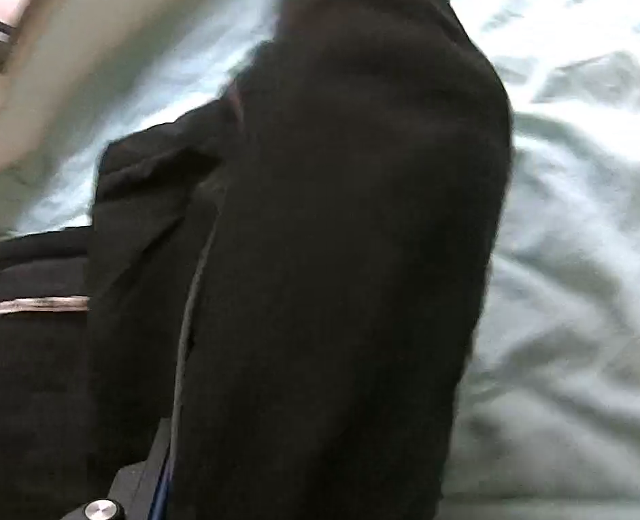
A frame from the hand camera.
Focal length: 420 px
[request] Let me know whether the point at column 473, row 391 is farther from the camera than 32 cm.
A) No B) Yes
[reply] A) No
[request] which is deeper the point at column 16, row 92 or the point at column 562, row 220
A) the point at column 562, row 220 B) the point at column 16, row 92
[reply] B) the point at column 16, row 92
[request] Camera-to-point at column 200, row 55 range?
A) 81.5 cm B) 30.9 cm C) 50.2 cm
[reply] C) 50.2 cm
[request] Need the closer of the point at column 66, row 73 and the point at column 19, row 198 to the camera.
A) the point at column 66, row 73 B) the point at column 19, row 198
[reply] A) the point at column 66, row 73
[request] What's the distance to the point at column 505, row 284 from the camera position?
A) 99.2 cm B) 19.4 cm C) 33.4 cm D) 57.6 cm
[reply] B) 19.4 cm
